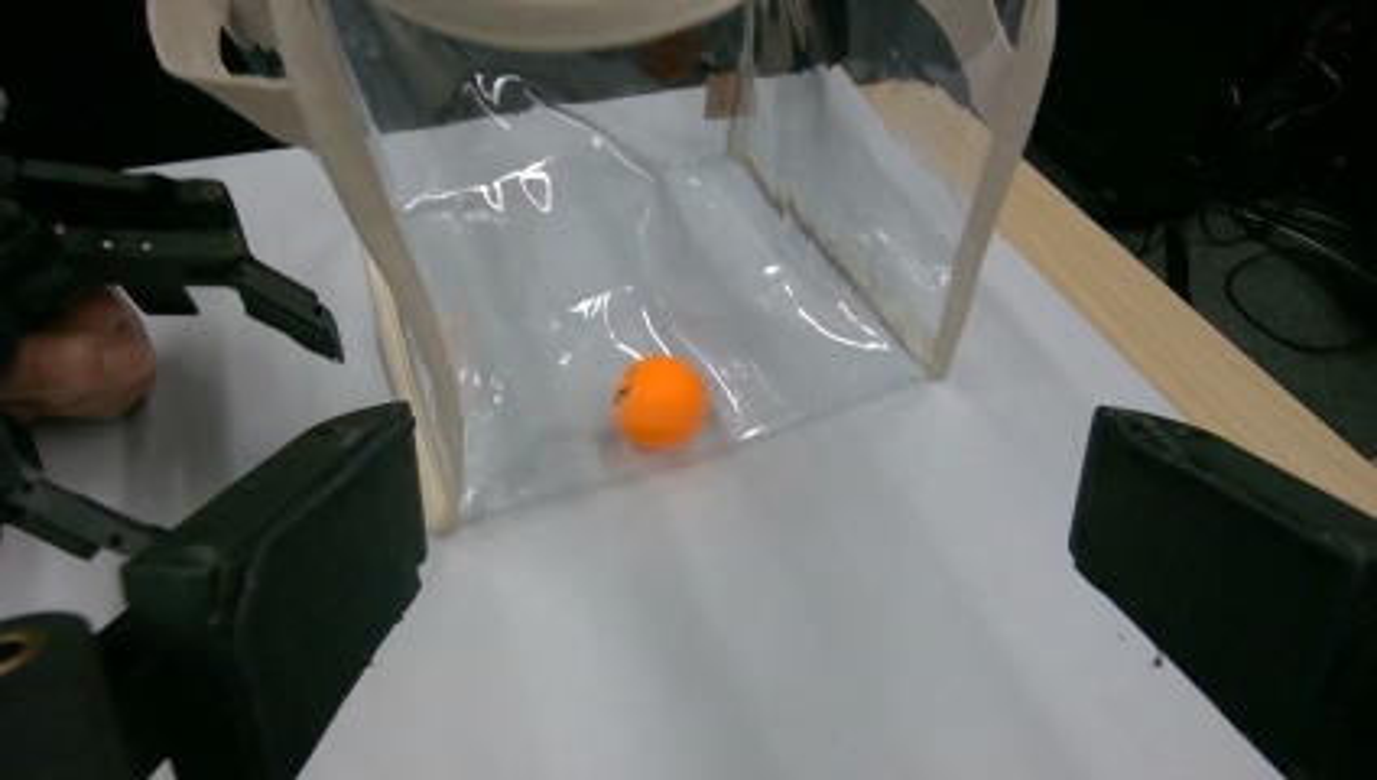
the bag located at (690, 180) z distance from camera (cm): 42.7
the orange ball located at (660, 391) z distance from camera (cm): 28.3
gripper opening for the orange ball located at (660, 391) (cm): 3.7
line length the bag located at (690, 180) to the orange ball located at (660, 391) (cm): 19.3
